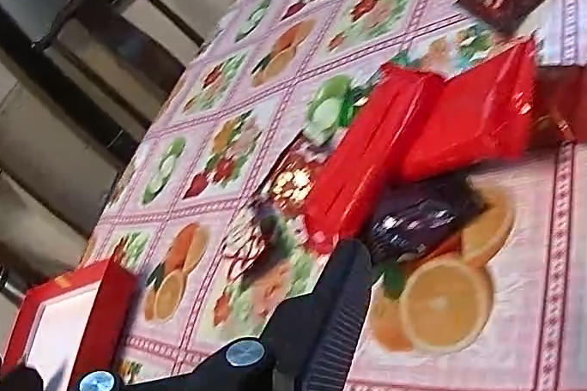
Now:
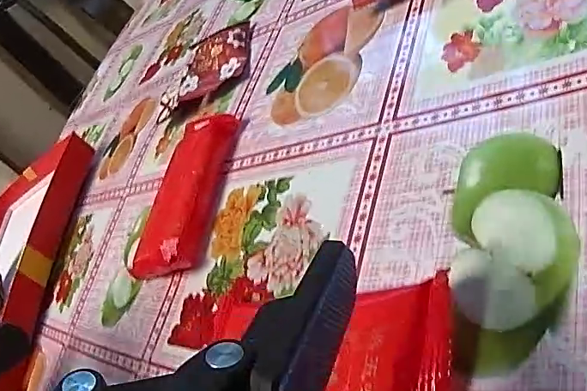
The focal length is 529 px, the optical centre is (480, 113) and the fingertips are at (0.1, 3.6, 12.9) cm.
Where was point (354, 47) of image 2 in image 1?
[479, 254]
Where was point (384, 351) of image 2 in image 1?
out of view
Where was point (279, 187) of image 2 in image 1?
out of view
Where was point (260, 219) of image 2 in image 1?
out of view
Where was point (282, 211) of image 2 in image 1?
out of view
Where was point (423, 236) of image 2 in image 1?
out of view
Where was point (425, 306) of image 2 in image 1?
out of view
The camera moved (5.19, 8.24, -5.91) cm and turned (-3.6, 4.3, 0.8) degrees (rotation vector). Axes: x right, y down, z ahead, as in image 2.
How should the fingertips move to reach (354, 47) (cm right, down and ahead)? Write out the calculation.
Same point in image 1: (479, 254)
Lens distortion: small
Without the rotation = (479, 254) rotated by (3.6, -4.3, -0.8) degrees = (441, 220)
Disparity in y = 220 - 47 = 173 px
Pixels from centre = 220 - 113 = 107 px
Depth = (focal length × move down - pixels from centre × move ahead) / disparity = (529 × 8.24 - 107 × (-5.91)) / 173 = (4358.96 - (-632.37)) / 173 = 4991.33 / 173 = 28.9 cm
Right of the camera ≈ -7.0 cm
Down from the camera ≈ -3.7 cm
Offset = (right, down, depth) - fingertips = (-7.0, -3.7, 28.9) - (0.1, 3.6, 12.9) = (-7.1, -7.3, 16.0) cm
Between the fingers? no
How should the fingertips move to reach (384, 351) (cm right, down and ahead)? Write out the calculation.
Same point in image 1: out of view, so can't triangulate
Estimated depth ≈ 13.7 cm
Right of the camera ≈ -2.7 cm
Down from the camera ≈ 6.7 cm
Offset = (right, down, depth) - fingertips = (-2.7, 6.7, 13.7) - (0.1, 3.6, 12.9) = (-2.8, 3.1, 0.8) cm
Between the fingers? no
